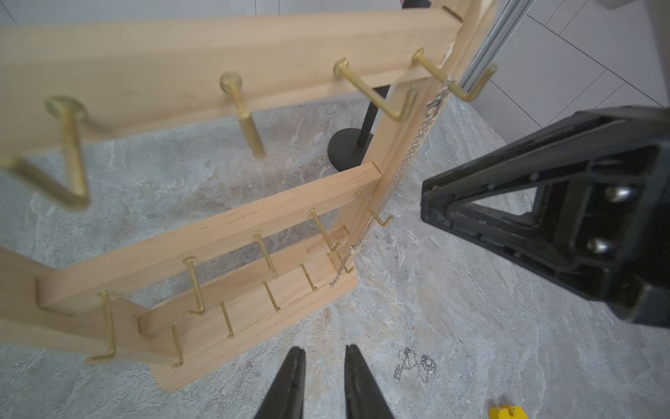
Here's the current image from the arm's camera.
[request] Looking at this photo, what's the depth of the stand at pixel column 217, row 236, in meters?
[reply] About 0.133 m.
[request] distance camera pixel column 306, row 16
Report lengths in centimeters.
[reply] About 7.6 cm.
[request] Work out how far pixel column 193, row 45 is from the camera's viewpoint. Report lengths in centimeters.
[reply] About 6.1 cm.
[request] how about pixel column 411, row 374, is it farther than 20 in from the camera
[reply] No.
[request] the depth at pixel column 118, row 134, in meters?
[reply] About 0.065 m.
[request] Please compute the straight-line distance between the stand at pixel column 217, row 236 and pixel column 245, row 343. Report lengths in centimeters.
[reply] About 17.6 cm.
